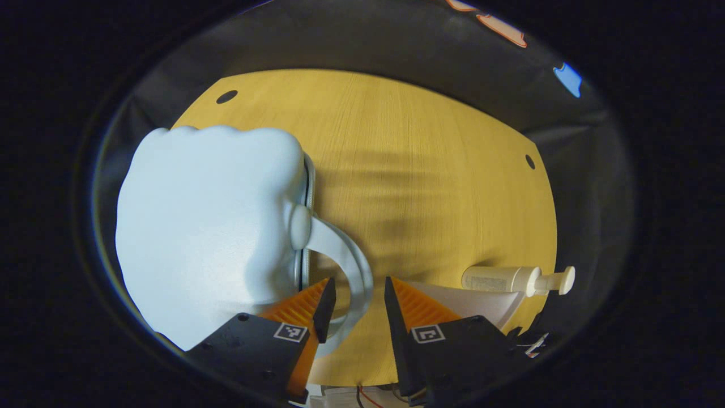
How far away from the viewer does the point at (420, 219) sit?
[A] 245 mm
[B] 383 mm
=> [A]
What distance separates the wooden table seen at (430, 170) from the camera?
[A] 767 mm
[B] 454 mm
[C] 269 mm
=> [C]
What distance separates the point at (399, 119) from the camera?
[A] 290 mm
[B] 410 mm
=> [A]
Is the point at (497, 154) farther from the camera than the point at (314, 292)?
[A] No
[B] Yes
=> [B]
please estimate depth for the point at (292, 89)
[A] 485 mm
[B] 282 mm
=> [B]
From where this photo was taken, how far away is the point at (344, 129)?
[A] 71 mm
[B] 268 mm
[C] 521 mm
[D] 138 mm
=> [B]
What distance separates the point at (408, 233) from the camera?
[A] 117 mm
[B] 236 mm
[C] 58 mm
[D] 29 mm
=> [B]
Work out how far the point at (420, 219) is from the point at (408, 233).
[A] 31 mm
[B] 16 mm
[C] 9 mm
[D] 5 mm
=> [A]
